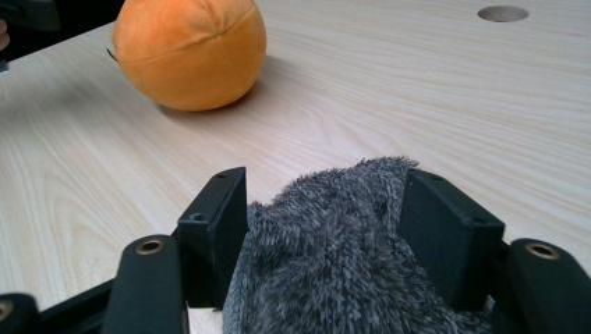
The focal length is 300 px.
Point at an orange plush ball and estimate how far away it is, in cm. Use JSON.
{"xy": [190, 43], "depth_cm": 21.7}
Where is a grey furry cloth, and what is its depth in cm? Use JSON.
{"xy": [331, 279], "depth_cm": 10.6}
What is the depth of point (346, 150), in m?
0.219
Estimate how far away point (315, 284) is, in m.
0.108
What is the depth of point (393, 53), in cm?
31.0
